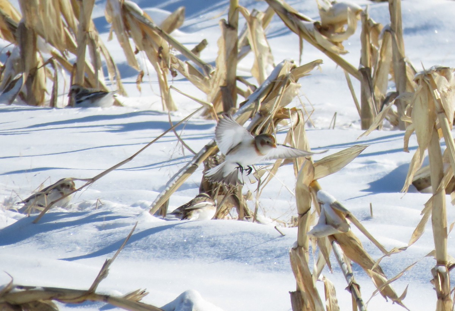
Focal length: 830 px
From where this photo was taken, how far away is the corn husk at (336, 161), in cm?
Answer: 153.0cm.
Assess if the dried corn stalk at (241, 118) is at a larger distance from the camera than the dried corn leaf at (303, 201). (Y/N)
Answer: Y.
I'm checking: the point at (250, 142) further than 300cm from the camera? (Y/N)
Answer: N.
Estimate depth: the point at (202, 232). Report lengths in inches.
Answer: 83.2in.
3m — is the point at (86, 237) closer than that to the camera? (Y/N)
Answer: Y.
